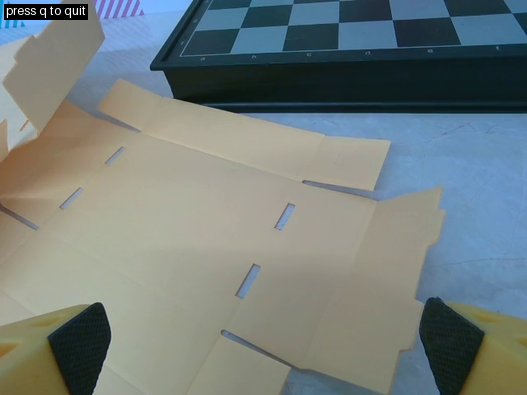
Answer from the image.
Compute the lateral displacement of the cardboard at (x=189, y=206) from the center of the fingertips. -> 47 mm left
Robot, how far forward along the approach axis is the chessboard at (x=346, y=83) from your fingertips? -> 177 mm
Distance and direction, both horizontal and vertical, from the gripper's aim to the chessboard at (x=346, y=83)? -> 60 mm right, 44 mm up
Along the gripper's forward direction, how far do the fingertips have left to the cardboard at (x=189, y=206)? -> 118 mm
